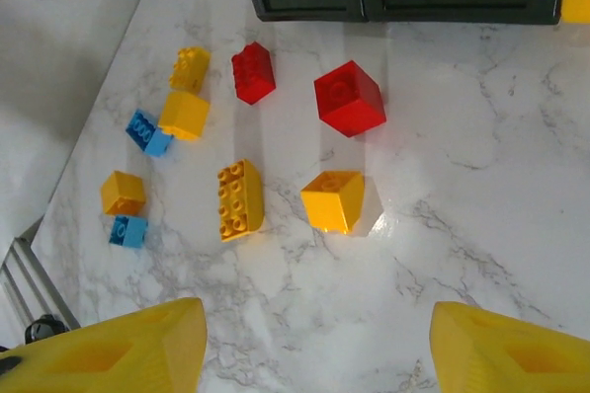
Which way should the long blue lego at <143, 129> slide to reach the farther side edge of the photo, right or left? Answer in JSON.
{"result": "right"}
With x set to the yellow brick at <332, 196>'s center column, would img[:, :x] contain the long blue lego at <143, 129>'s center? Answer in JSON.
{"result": "yes"}
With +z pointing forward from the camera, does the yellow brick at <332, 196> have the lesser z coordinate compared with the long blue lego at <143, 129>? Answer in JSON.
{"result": "yes"}
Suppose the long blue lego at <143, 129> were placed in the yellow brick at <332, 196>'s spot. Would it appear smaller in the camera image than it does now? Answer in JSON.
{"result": "no"}
